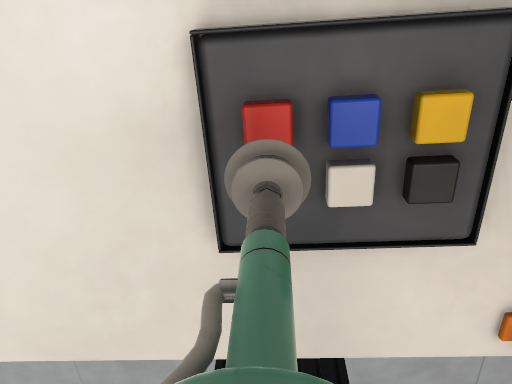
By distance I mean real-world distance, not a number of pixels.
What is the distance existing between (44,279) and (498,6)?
469mm

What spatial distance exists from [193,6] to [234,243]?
0.193 meters

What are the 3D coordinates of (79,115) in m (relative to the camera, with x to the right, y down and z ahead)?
(-0.146, -0.063, 0.306)

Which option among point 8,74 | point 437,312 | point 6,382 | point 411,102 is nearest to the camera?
point 411,102

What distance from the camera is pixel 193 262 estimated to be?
0.369m

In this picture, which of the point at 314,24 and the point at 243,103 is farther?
the point at 243,103

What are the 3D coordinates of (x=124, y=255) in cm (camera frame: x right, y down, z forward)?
(-13.2, 6.4, 36.9)

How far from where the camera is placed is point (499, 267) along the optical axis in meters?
0.357

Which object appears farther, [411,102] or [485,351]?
[485,351]

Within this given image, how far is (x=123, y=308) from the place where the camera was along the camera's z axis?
0.401 meters

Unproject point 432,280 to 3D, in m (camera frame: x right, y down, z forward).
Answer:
(0.176, 0.088, 0.368)

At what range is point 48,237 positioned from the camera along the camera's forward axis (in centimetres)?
36.3

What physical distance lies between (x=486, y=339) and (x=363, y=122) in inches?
12.02

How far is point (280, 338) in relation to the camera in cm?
9.1

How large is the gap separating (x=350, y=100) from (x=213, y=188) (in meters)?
0.128

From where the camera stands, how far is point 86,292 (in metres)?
0.393

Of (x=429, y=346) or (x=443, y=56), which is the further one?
(x=429, y=346)

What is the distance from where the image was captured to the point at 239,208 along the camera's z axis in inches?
7.18

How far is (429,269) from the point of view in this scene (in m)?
0.362

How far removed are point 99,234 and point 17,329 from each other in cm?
17.9

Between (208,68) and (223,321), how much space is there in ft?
0.884

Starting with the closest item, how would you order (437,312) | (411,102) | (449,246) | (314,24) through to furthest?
(314,24), (411,102), (449,246), (437,312)

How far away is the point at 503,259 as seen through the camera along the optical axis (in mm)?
353
